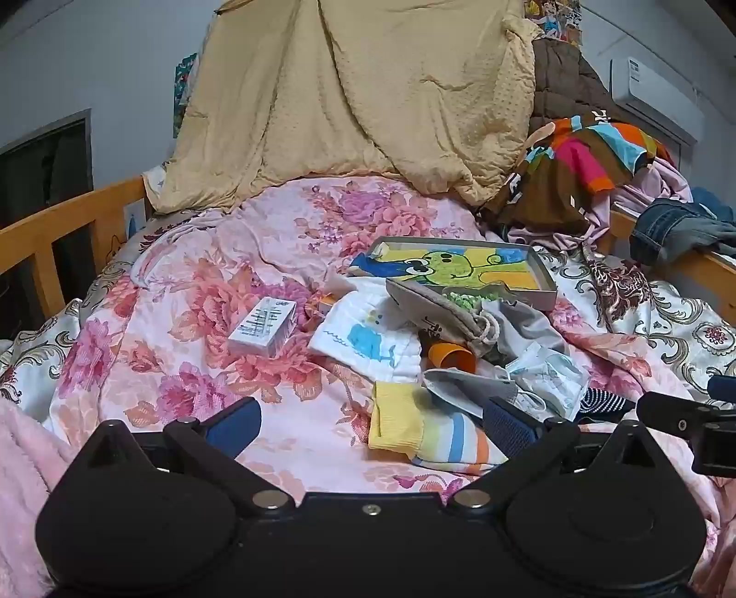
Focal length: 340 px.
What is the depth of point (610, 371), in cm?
39.1
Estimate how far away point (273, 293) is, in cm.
53.7
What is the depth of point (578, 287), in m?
0.566
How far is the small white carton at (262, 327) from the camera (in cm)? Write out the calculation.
Real size ≈ 6.3 cm
Endpoints: (246, 315), (284, 343)
Size in the image = √((284 - 246)² + (343 - 315)²) = 47 px
Depth = focal length × real size / size in the image = 340 × 6.3 / 47 = 45.6 cm
